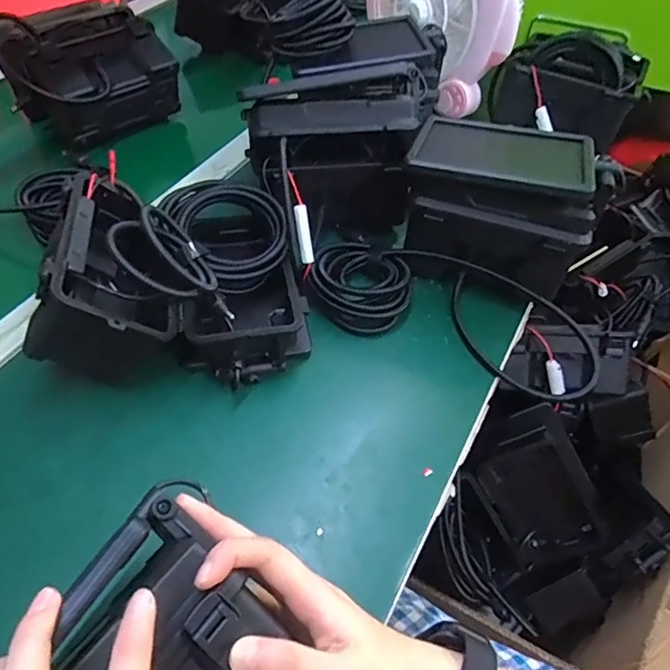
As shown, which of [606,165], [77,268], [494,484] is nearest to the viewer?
[77,268]

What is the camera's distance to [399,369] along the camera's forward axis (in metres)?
0.518

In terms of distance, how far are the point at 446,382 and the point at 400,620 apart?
24.3 centimetres

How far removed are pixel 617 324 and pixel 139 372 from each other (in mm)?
669

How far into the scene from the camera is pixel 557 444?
24.76 inches

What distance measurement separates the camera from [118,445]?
454mm

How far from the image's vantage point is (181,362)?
501 millimetres

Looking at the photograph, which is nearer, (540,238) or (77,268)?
(77,268)

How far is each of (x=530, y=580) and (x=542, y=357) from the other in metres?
0.286

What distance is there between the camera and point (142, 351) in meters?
0.502

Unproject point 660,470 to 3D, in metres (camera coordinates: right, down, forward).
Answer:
(0.520, 0.216, 0.853)

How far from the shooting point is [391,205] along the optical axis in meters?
0.610

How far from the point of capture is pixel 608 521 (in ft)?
2.086

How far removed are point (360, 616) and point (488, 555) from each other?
0.444 metres

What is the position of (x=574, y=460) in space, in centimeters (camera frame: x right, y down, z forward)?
(28.9, 15.1, 64.4)

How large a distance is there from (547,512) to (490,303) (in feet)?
0.975

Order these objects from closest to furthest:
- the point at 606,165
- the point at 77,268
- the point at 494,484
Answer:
the point at 77,268 < the point at 606,165 < the point at 494,484

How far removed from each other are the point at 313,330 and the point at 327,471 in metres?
0.145

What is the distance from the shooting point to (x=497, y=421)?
678mm

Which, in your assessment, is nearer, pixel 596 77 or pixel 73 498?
pixel 73 498

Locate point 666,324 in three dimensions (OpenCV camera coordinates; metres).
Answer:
(0.531, -0.018, 0.856)

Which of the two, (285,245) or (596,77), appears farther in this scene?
(596,77)

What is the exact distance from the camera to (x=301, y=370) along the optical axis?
0.502 m
